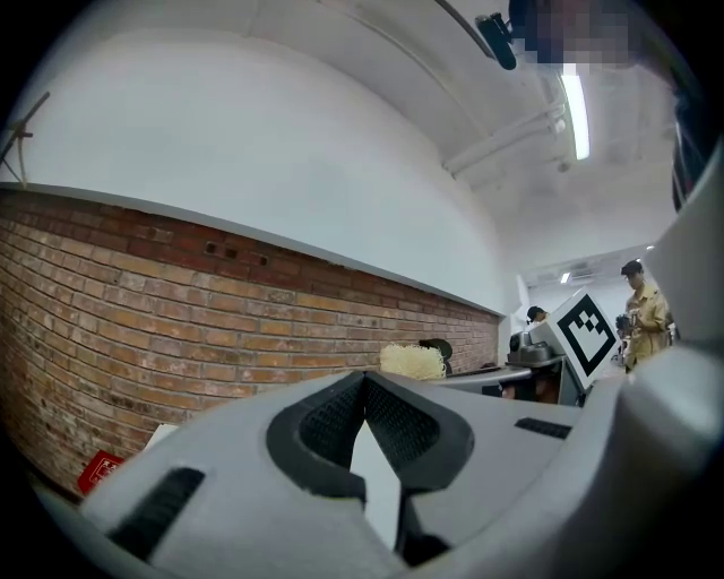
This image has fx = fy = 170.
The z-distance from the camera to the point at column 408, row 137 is 118.5 centimeters.
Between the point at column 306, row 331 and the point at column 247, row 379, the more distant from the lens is the point at column 306, row 331.
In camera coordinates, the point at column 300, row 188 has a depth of 55.2 centimeters.
